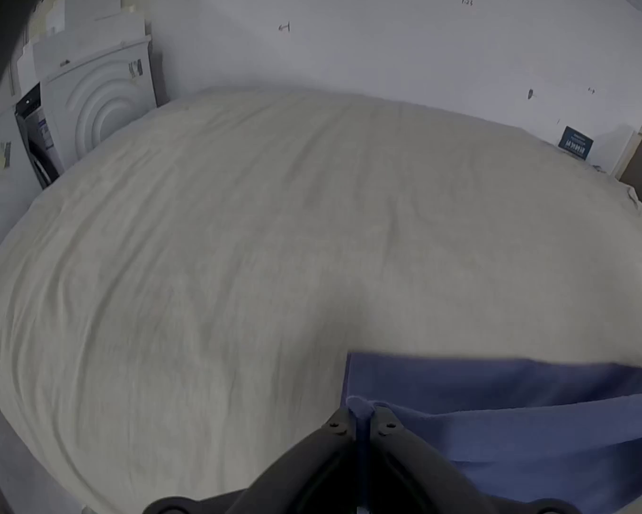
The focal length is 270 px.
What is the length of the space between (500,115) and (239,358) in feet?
3.915

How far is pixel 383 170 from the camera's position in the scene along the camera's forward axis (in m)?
0.409

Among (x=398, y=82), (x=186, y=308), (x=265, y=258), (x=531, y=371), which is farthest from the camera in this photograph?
(x=398, y=82)

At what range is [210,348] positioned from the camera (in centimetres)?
21.1

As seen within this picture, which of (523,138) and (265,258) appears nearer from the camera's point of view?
(265,258)

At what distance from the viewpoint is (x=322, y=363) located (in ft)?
0.664

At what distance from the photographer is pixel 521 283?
0.837ft

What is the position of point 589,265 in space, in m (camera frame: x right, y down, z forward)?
(0.423, -0.004, 0.282)

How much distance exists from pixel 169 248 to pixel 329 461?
30.4cm

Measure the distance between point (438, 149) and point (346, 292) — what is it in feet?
1.370

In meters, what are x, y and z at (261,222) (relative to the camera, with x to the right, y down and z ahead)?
(-0.072, -0.042, 0.321)

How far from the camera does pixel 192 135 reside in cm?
54.8

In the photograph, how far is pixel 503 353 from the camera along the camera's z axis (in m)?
0.197

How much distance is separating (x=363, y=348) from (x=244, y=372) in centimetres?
10.0

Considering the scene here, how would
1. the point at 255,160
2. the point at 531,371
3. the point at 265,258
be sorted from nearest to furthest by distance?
the point at 531,371, the point at 265,258, the point at 255,160

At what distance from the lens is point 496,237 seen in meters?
0.308

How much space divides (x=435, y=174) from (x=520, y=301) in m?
0.257

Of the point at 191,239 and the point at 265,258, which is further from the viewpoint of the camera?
the point at 191,239

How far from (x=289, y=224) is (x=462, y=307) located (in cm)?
21.1

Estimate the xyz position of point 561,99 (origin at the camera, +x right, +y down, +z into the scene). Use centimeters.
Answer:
(92.1, -70.1, 67.1)

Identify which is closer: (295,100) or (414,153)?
(414,153)

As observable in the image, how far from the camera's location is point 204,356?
20.6cm

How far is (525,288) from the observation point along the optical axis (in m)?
0.250
